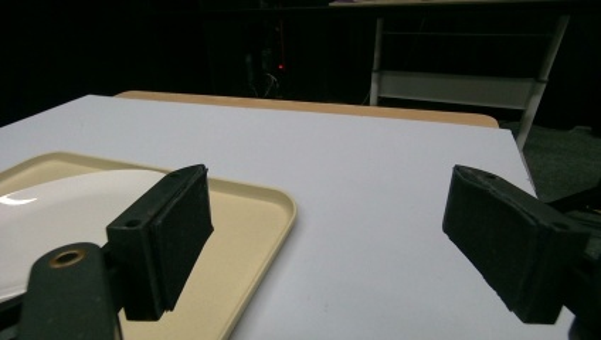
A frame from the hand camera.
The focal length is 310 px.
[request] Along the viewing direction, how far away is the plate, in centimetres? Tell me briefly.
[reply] About 31.8 centimetres.
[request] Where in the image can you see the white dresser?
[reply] This photo doesn't show any white dresser.
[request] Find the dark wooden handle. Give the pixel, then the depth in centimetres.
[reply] There isn't a dark wooden handle in this view.
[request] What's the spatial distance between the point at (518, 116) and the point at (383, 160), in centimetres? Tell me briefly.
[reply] roughly 153.6 centimetres
